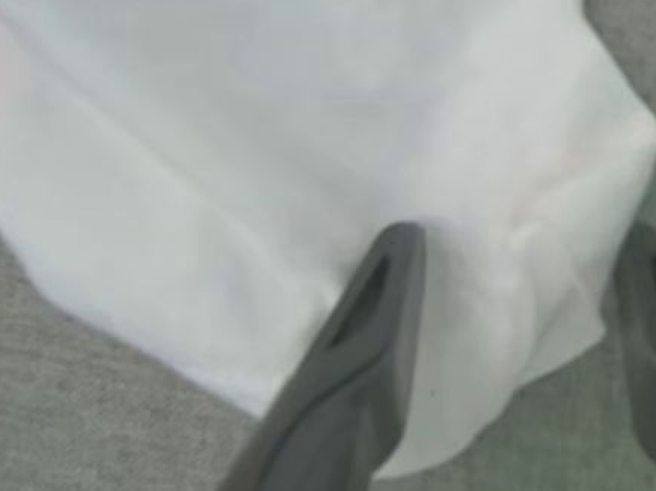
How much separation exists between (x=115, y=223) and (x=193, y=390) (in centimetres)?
2.8

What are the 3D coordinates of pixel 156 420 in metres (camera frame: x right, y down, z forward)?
(-0.025, 0.026, 0.121)

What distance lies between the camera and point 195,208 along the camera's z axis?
0.116m

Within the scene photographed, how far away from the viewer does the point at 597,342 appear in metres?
0.104

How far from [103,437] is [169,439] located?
0.010 meters

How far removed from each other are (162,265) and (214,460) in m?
0.030

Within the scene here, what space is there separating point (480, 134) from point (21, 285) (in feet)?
0.243

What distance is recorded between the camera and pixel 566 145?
0.103 m

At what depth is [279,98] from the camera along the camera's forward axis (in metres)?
0.114

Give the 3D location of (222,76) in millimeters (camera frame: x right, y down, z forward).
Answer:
(-15, -25, 115)

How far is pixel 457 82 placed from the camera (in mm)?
109

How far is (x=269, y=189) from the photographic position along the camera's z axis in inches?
4.49

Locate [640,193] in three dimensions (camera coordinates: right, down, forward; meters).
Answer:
(0.044, -0.007, 0.099)

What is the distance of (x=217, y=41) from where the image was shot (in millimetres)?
115

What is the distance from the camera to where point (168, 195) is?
0.386 feet

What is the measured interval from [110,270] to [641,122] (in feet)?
0.265

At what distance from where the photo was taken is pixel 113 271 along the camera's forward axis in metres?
0.118

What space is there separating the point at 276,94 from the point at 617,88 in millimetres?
51
